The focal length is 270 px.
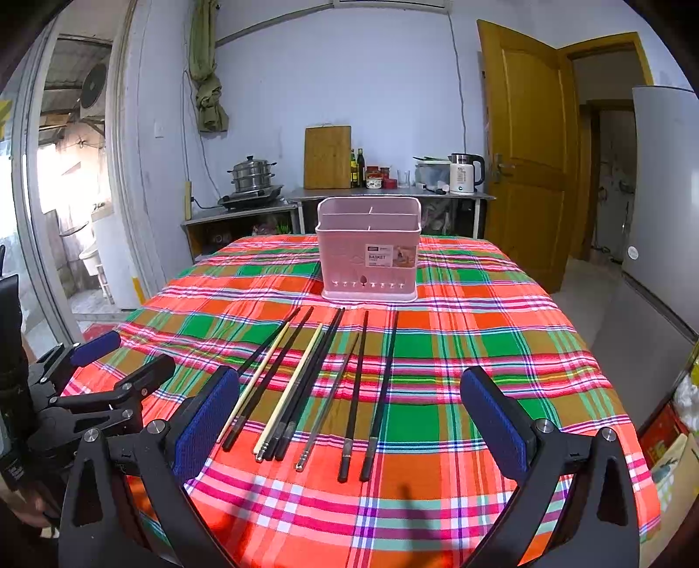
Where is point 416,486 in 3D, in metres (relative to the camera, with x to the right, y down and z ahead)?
(0.051, 0.142, 0.156)

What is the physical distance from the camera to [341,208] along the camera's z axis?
432 mm

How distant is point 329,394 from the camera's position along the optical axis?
24.8cm

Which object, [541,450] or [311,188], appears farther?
[311,188]

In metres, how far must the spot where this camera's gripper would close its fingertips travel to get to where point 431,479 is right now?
0.124

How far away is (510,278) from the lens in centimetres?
41.9

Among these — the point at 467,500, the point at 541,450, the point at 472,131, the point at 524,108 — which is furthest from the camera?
the point at 472,131

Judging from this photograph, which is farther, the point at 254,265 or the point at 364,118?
the point at 364,118

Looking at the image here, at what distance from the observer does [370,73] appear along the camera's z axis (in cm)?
137.0

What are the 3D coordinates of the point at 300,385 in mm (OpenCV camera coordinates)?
(-48, 93, 259)

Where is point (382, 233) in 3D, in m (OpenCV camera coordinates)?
(0.046, -0.079, 0.350)

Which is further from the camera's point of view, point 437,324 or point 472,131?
point 472,131

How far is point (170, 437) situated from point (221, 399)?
2.9 centimetres

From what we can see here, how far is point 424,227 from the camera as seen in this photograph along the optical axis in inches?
67.58

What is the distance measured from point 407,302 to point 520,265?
5.485 ft

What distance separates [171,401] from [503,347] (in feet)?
1.250

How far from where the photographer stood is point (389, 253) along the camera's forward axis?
0.365 meters

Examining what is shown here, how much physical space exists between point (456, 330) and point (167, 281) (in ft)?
5.025

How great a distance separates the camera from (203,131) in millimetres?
1489

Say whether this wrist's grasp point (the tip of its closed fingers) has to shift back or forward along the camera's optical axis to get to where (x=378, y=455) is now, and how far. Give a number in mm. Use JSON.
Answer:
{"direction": "forward", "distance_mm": 56}

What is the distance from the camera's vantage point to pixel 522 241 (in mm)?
1526

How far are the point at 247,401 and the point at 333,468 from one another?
0.371ft

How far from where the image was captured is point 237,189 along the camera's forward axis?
1466mm

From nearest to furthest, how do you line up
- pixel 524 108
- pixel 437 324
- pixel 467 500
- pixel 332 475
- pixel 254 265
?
pixel 467 500 → pixel 332 475 → pixel 437 324 → pixel 254 265 → pixel 524 108

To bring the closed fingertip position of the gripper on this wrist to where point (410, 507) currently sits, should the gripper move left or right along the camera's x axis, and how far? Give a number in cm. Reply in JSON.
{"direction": "right", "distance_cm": 4.3}

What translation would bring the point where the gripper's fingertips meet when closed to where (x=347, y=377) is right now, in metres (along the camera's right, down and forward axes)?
(-0.001, 0.050, 0.138)

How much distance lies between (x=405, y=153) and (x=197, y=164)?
1.399 metres
